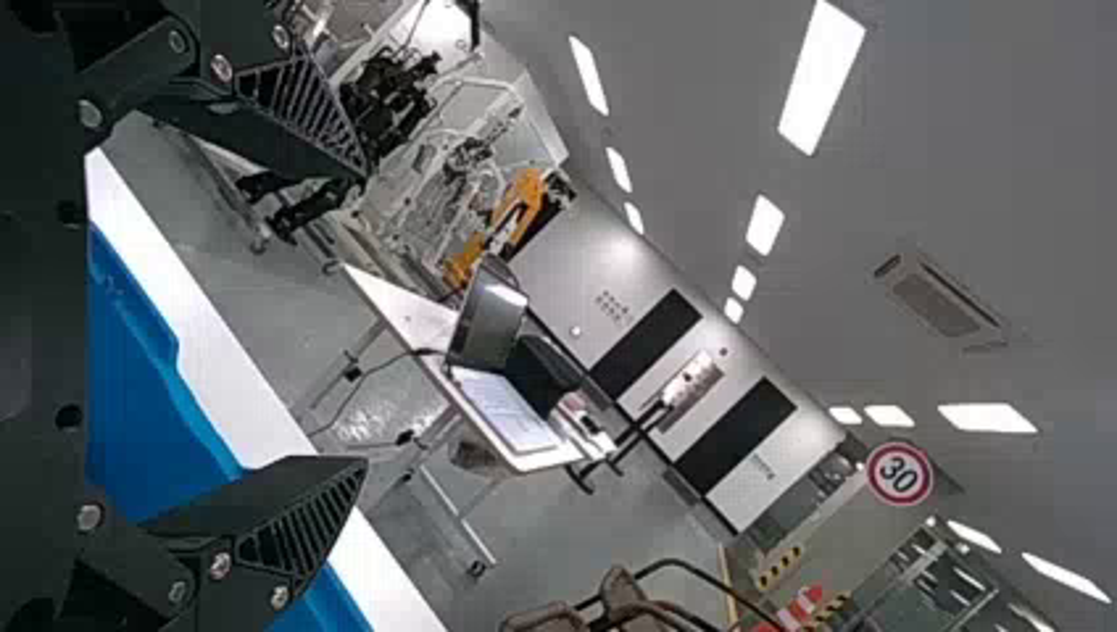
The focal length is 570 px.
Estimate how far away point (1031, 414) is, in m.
4.023
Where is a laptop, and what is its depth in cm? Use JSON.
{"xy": [493, 309], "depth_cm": 133.3}
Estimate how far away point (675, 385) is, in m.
8.316
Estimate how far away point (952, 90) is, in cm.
243.5
